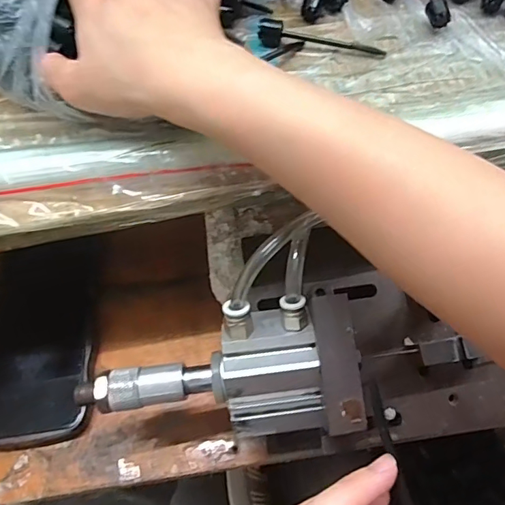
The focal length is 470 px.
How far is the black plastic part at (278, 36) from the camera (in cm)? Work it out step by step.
Endpoints: (258, 40), (383, 50)
Real span: about 8.5 cm
Apparent span = sqrt((383 - 258)^2 + (50 - 40)^2) = 125 px
Distance = focal length * real span / apparent span = 470 * 8.5 / 125 = 32.0 cm
